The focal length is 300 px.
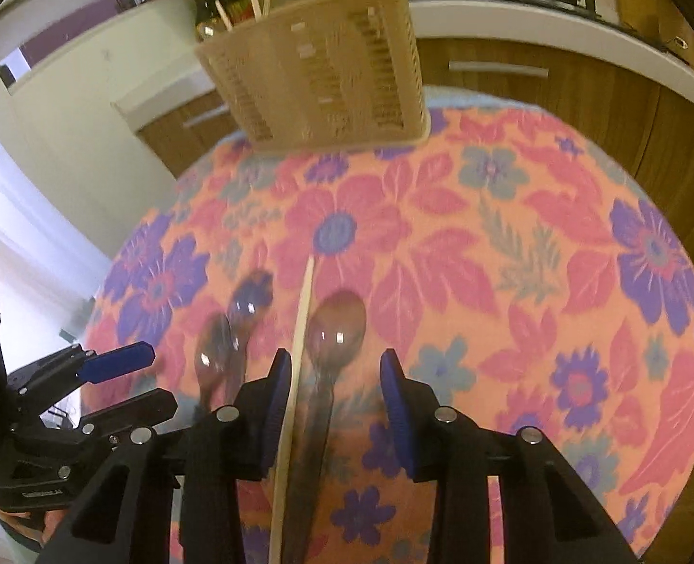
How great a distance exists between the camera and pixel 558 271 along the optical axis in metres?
0.146

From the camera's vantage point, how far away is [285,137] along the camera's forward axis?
0.258m

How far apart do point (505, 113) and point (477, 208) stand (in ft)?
0.490

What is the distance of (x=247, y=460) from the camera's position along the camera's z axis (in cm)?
6.3

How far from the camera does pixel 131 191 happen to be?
0.492 metres

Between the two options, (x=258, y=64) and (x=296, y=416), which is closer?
(x=296, y=416)

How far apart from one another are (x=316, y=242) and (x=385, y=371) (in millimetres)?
117

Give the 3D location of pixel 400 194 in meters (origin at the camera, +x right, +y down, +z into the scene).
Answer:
(0.040, -0.064, 0.208)

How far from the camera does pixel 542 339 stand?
132 mm

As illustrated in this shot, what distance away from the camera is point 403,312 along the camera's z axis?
0.162 metres

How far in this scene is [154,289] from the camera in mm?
233

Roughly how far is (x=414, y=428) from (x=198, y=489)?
6.0 cm

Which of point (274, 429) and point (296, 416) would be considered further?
point (296, 416)

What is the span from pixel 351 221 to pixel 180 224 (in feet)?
0.630

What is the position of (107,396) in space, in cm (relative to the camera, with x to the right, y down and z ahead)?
(-21.9, 10.4, 18.8)

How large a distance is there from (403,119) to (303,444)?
0.805 ft

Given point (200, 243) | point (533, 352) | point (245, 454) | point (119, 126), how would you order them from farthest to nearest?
point (119, 126)
point (200, 243)
point (533, 352)
point (245, 454)

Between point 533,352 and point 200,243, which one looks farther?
point 200,243

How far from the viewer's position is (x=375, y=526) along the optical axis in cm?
10.7

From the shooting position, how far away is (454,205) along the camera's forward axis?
191mm

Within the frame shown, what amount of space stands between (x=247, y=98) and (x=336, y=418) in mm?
268

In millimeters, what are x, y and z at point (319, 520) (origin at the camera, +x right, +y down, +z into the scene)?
(-13, 122, 114)

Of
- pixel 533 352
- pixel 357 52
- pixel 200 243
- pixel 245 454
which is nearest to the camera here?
pixel 245 454
